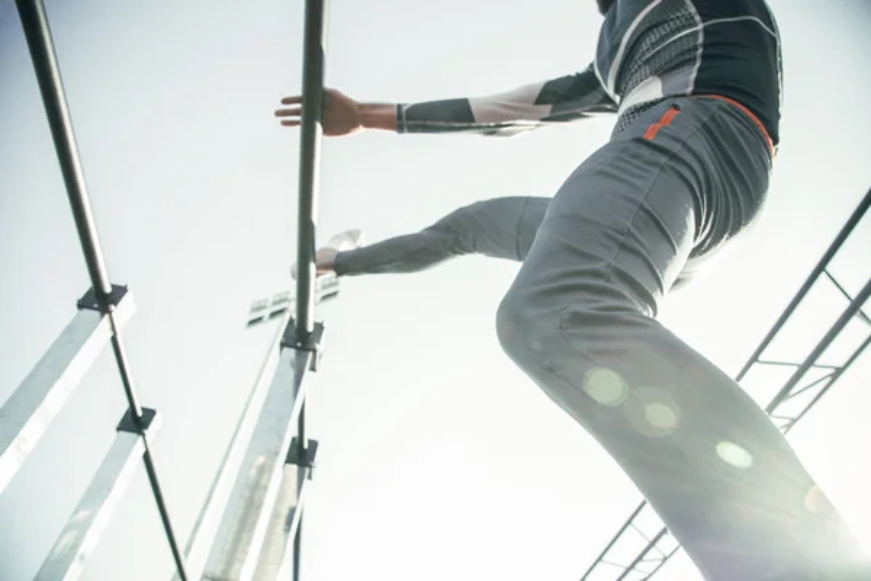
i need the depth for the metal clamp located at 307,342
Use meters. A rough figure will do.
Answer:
About 2.1 meters
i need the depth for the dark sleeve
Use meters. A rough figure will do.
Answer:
About 1.4 meters
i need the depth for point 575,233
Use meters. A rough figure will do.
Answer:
About 0.9 meters
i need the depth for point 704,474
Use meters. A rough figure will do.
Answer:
About 0.7 meters
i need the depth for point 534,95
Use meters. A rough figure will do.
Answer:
About 1.4 meters
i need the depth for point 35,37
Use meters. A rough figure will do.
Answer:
About 1.3 meters
